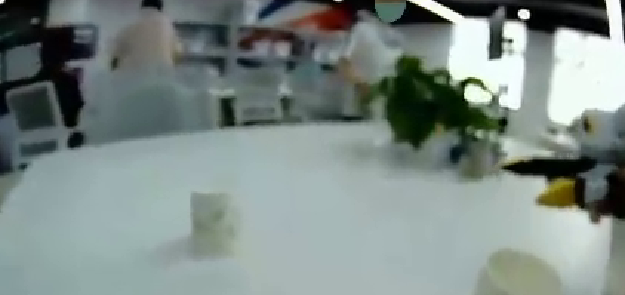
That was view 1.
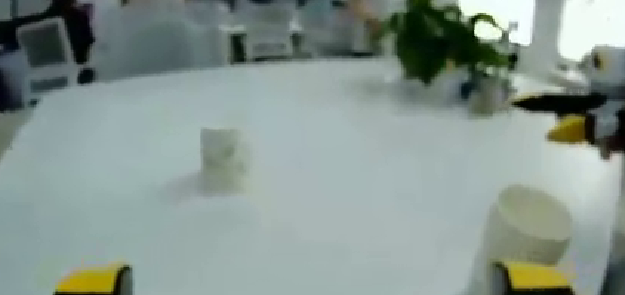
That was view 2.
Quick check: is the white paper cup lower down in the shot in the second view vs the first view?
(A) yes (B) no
(B)
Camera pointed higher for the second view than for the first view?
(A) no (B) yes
(A)
